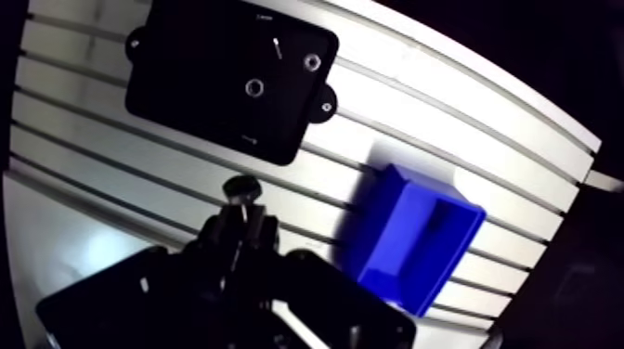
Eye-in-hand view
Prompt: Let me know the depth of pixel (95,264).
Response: 0.430 m.

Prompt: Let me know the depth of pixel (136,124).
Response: 0.373 m.

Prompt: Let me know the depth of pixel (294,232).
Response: 0.427 m.

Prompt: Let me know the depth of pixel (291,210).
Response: 0.413 m.

